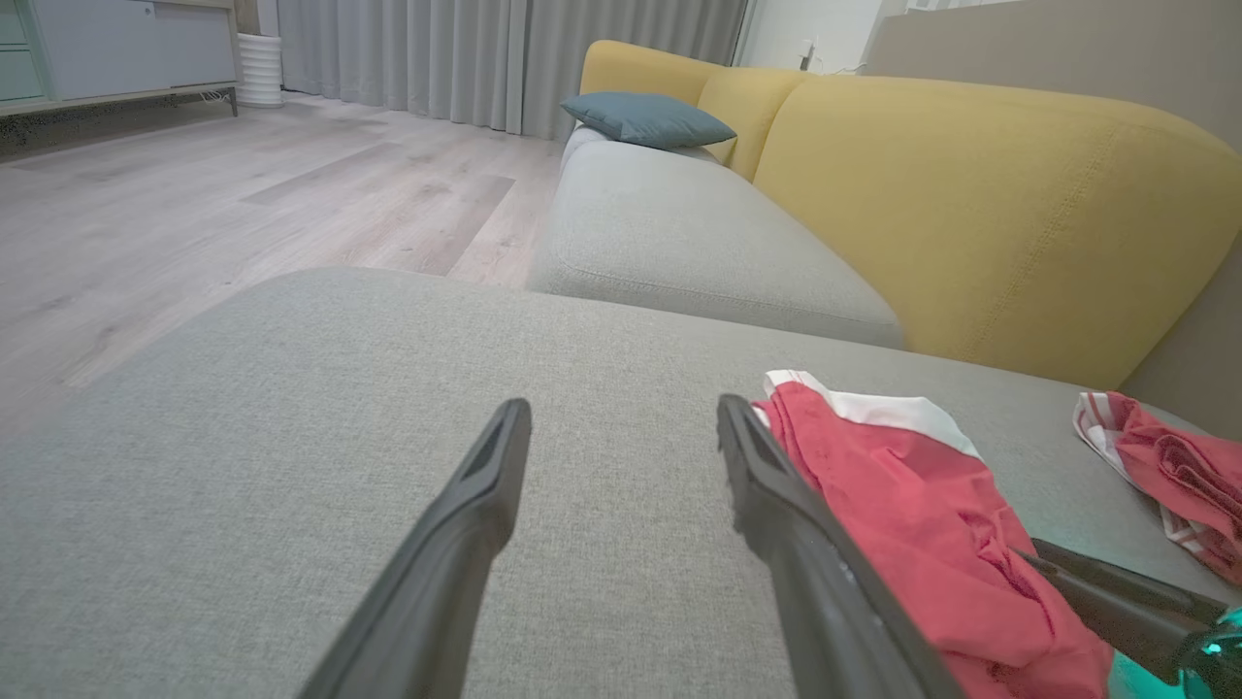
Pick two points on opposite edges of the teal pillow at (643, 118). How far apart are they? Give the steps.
Real size ~ 66.1 cm
Opposite edges: (561, 105), (736, 134)
Size in pixels = sqrt((736 - 561)**2 + (134 - 105)**2) = 177 px
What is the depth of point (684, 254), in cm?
68.9
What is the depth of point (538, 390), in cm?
31.1
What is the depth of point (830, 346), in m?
0.471
